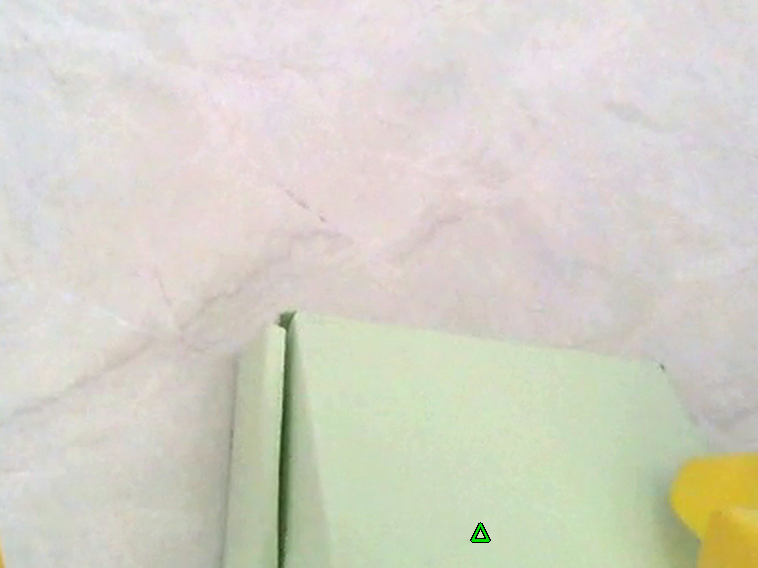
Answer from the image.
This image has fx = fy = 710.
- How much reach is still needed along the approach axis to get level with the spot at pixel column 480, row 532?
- 61 millimetres.
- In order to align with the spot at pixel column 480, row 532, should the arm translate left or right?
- Right.
